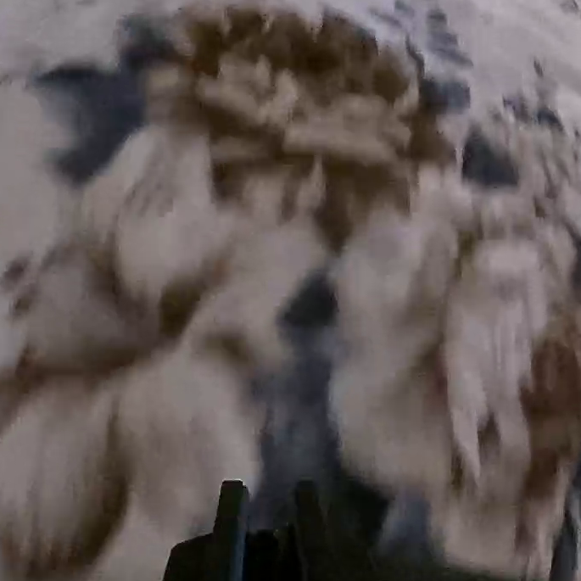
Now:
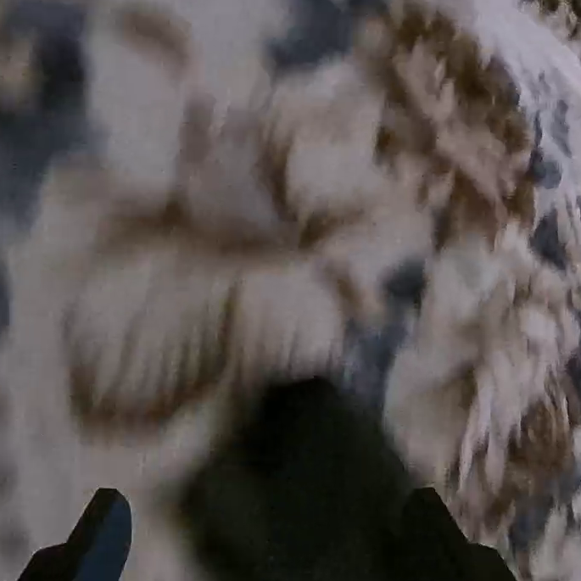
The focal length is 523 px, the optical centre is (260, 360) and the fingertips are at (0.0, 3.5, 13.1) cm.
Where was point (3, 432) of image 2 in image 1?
out of view
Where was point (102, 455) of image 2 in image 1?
out of view
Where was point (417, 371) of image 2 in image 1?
[363, 384]
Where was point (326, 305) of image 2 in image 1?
[219, 376]
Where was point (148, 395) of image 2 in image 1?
[65, 537]
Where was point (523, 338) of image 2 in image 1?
[492, 282]
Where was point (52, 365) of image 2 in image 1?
out of view
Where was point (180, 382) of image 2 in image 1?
[88, 514]
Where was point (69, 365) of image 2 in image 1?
out of view
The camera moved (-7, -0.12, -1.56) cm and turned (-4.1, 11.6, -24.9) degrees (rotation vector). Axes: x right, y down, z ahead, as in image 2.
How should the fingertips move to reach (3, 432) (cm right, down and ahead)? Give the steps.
In image 1: out of view, so can't triangulate
Depth by eye ≈ 12.8 cm
Right of the camera ≈ -6.9 cm
Down from the camera ≈ 2.0 cm
Offset = (right, down, depth) − fingertips = (-6.9, 2.0, 12.8) − (0.0, 3.5, 13.1) = (-6.9, -1.5, -0.3) cm
Would closing now pinch that exact spot? no
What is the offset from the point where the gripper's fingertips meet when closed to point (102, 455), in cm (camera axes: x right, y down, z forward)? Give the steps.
In image 1: out of view, so can't triangulate
Depth by eye ≈ 14.3 cm
Right of the camera ≈ -4.5 cm
Down from the camera ≈ 2.7 cm
Offset = (right, down, depth) − fingertips = (-4.5, 2.7, 14.3) − (0.0, 3.5, 13.1) = (-4.5, -0.8, 1.2) cm
Would closing now pinch that exact spot? maybe
